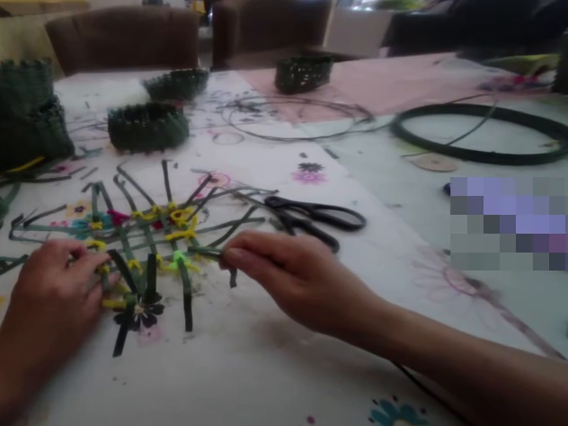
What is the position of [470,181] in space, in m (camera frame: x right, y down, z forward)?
(0.243, -0.063, 0.478)

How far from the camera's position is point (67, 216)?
1.120 ft

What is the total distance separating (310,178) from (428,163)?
8.24 inches

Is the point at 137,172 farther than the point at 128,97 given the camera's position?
No

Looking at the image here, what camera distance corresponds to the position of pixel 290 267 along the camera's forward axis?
0.216m

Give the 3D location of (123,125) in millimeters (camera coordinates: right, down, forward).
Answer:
(-279, -204, 424)

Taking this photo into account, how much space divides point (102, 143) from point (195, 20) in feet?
3.656

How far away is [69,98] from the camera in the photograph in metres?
0.687

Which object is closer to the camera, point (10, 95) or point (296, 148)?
point (10, 95)

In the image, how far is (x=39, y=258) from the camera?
203 millimetres

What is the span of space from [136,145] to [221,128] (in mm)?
204

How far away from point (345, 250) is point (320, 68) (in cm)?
67.9

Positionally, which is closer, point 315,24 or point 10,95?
point 10,95

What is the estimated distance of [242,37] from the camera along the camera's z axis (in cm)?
130.8

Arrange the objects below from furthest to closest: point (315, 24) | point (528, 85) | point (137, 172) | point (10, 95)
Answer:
1. point (315, 24)
2. point (528, 85)
3. point (137, 172)
4. point (10, 95)

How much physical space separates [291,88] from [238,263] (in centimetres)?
77.2

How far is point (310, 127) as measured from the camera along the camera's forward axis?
633 mm

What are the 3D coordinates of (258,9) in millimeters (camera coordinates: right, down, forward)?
(-100, -1358, 1262)

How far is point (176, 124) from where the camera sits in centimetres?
47.0

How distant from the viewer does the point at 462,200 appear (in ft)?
1.586

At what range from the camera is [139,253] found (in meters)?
0.300

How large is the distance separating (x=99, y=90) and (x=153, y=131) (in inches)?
22.44

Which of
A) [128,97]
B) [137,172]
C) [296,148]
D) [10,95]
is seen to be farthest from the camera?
[128,97]
